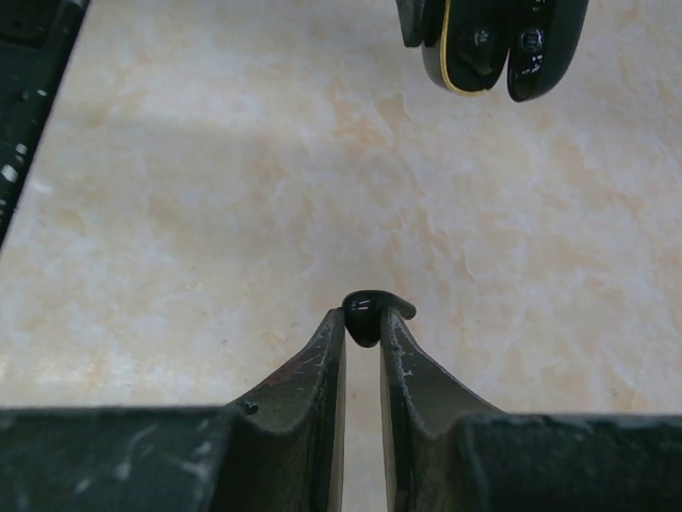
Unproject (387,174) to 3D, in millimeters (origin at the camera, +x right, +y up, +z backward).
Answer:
(38, 66, -371)

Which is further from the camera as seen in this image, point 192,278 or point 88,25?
point 88,25

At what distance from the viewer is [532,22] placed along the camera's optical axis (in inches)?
5.25

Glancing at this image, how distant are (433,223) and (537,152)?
5.60 inches

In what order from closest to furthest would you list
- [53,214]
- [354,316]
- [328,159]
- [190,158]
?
[354,316]
[53,214]
[190,158]
[328,159]

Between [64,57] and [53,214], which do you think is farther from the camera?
[64,57]

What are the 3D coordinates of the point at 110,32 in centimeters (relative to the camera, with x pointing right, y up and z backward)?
(-17.2, 16.7, -35.7)

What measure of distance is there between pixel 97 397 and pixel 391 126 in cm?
28.7

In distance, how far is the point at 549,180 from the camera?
41.0cm

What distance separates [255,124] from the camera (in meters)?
0.36

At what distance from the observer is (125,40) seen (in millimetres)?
358

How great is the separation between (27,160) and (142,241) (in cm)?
8.9

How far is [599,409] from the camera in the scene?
342 millimetres

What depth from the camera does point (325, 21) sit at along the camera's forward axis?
0.41m

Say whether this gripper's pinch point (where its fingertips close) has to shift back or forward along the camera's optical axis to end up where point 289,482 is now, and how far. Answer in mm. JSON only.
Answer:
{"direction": "back", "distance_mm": 96}

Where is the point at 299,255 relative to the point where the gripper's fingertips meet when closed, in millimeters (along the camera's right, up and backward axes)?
(-37, 22, -182)

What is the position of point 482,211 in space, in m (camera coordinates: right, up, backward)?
(0.119, 0.037, -0.381)

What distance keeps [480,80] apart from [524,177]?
0.29 meters

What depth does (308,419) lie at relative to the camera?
2.68 inches

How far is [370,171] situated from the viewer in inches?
14.48

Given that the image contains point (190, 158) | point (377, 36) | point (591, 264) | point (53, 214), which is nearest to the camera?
point (53, 214)

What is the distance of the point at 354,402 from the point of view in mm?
304

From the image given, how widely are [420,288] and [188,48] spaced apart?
0.26 m

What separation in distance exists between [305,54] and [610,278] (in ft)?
1.08

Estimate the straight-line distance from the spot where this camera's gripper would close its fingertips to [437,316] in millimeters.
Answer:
201

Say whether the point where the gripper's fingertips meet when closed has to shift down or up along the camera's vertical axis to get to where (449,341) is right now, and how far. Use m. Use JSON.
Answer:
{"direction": "down", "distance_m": 0.042}

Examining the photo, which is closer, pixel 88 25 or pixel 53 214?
pixel 53 214
